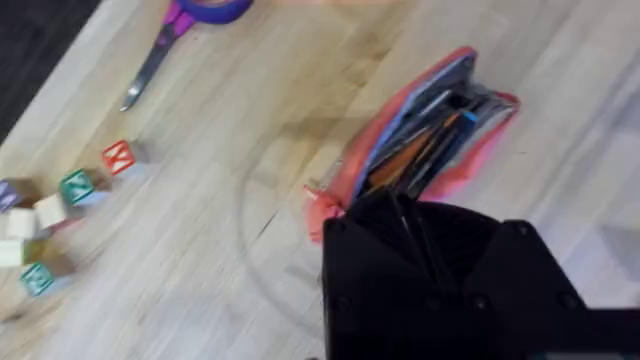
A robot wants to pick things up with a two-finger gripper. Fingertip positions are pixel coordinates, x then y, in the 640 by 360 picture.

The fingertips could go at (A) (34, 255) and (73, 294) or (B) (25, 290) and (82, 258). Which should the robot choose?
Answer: B

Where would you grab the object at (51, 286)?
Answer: [[39, 304], [72, 245]]

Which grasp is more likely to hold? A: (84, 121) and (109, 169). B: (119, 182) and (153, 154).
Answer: B

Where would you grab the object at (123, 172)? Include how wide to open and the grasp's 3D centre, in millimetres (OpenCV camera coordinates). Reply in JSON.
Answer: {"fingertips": [[126, 131], [137, 189]], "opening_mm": 67, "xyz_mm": [-210, -26, 412]}

